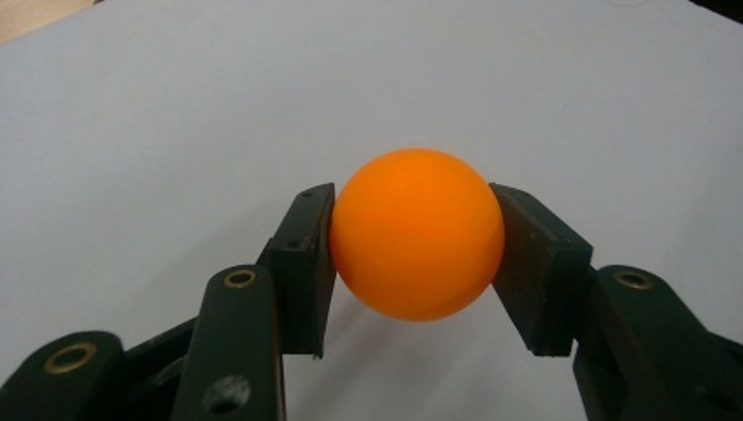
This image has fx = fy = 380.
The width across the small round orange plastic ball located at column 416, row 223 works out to 4.1 cm.
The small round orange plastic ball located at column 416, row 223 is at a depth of 8.2 cm.
